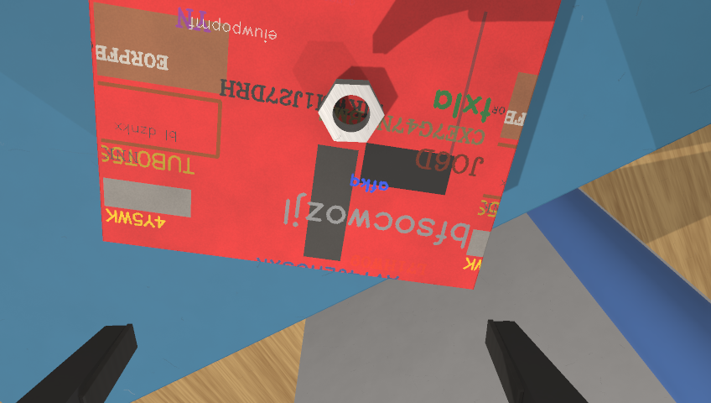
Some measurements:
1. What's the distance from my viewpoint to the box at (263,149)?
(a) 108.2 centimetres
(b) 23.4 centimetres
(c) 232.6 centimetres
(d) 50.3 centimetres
(b) 23.4 centimetres
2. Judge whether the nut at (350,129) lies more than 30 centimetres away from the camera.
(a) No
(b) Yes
(a) No
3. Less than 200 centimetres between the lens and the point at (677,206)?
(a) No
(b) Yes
(b) Yes
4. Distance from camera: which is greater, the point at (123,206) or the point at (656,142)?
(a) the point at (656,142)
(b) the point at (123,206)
(a) the point at (656,142)
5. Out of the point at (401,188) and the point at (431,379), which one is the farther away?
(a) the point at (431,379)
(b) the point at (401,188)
(a) the point at (431,379)
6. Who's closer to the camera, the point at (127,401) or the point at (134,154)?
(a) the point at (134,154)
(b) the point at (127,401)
(a) the point at (134,154)
